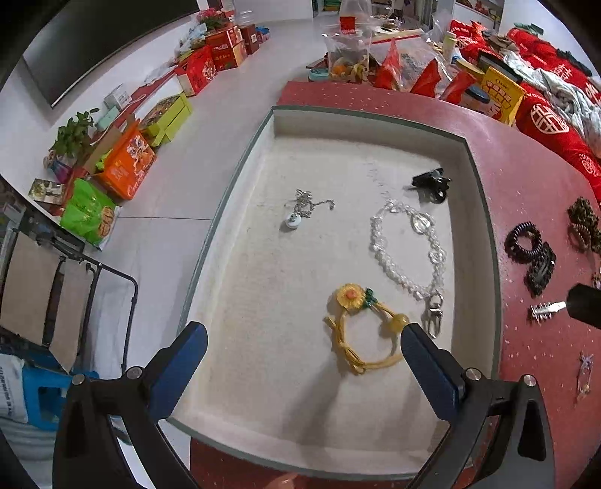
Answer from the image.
What depth would a depth sensor at the camera report for the point at [181, 98], in inches? Leave out the unit. -> 43.7
What depth would a depth sensor at the camera report for the point at [279, 359], in inches? Leave out the unit. -> 5.8
What depth would a depth sensor at the camera report for the point at [493, 261], in inches? Leave out the unit. -> 5.1
What depth would a depth sensor at the camera report for the point at [440, 301], in inches? Leave out the unit. -> 5.9
What depth would a depth sensor at the camera report for the point at [378, 232], in inches? Leave out the unit. -> 6.9
